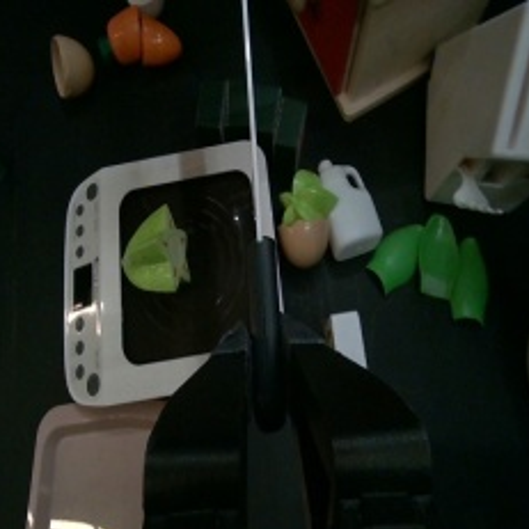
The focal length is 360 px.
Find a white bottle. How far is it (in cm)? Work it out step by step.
Pixel: (356, 227)
Edge pixels: (332, 211), (372, 204)
Apparent size = sqrt((372 - 332)^2 + (211 - 204)^2) = 41 px
Physical size: about 3.4 cm
Depth = focal length * physical size / apparent size = 360 * 3.4 / 41 = 29.9 cm
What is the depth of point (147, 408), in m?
0.278
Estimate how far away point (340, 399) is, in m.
0.085
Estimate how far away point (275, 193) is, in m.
0.319
